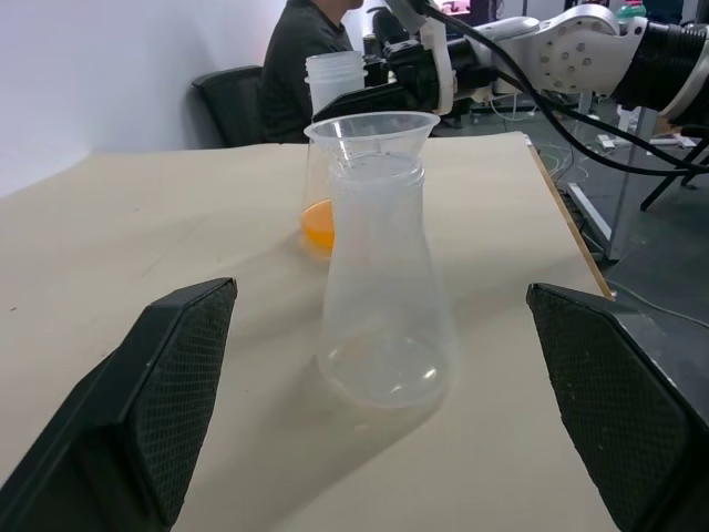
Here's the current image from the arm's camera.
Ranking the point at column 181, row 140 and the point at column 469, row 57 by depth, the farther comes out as the point at column 181, row 140.
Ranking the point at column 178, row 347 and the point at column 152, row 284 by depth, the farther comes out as the point at column 152, row 284.
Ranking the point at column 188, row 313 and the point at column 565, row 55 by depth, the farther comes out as the point at column 565, row 55.
